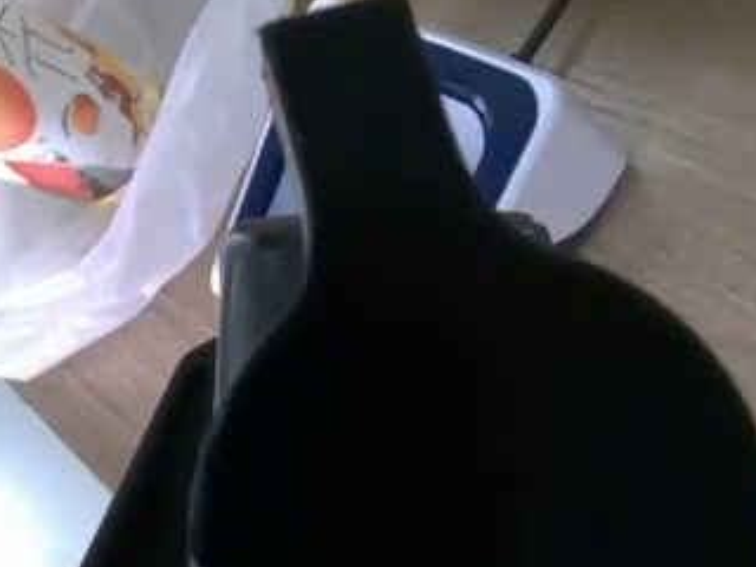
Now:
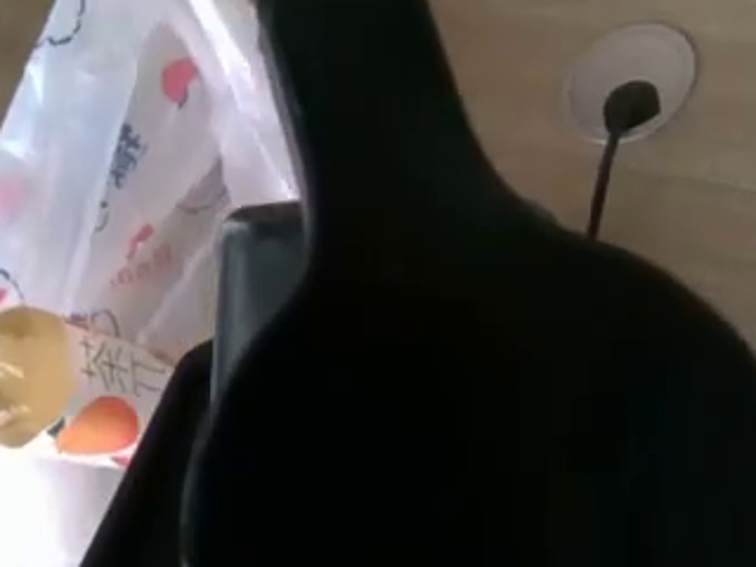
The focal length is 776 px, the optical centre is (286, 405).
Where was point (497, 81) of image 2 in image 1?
out of view
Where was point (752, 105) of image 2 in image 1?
out of view
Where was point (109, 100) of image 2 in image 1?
out of view
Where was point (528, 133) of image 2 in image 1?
out of view
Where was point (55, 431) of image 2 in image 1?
out of view
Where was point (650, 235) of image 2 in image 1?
out of view
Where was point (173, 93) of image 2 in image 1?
out of view
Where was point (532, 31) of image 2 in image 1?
out of view
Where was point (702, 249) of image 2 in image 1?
out of view
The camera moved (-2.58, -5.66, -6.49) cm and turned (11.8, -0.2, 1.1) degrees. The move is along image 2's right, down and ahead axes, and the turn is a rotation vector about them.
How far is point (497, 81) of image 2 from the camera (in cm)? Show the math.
Match in image 1: out of view, so can't triangulate
Depth by eye ~ 40.7 cm
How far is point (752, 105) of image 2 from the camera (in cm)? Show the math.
Match in image 1: out of view, so can't triangulate
Depth by eye ~ 32.7 cm
